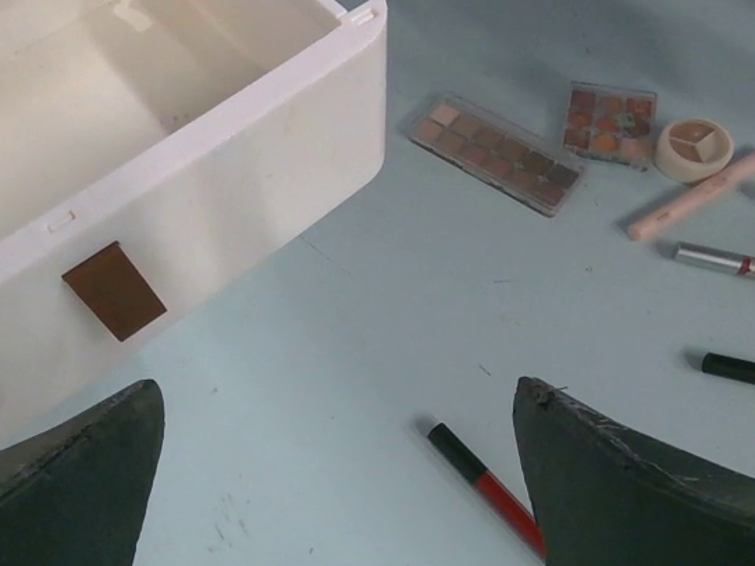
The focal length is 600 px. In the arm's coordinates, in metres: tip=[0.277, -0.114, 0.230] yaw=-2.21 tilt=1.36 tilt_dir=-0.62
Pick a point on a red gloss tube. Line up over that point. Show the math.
Red gloss tube: at (449, 445)
Where the gripper would land: (377, 523)
Gap right in the image ~ 0.043 m
Gap up in the image ~ 0.042 m
Image right, in the arm's axes = (cos(yaw), sin(yaw)) = (cos(-2.21), sin(-2.21)) = (-0.597, -0.803)
Image up, in the arm's axes = (-sin(yaw), cos(yaw)) = (0.803, -0.597)
Move = gap right * image right + gap up * image up = 0.043 * (-0.597, -0.803) + 0.042 * (0.803, -0.597) = (0.008, -0.060) m
New position = tip + move = (0.277, -0.114) + (0.008, -0.060) = (0.285, -0.174) m
Length of the move = sqrt(0.008**2 + (-0.060)**2) = 0.061 m
Already lined up (within 0.02 m)? 0.061 >= 0.02, so no
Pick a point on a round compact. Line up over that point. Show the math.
Round compact: at (694, 146)
Where the gripper would land: (377, 523)
Gap right in the image ~ 0.236 m
Gap up in the image ~ 0.252 m
Image right, in the arm's axes = (cos(yaw), sin(yaw)) = (cos(-2.21), sin(-2.21)) = (-0.597, -0.803)
Image up, in the arm's axes = (-sin(yaw), cos(yaw)) = (0.803, -0.597)
Move = gap right * image right + gap up * image up = 0.236 * (-0.597, -0.803) + 0.252 * (0.803, -0.597) = (0.061, -0.340) m
New position = tip + move = (0.277, -0.114) + (0.061, -0.340) = (0.338, -0.454) m
Length of the move = sqrt(0.061**2 + (-0.340)**2) = 0.345 m
Already lined up (within 0.02 m)? 0.345 >= 0.02, so no
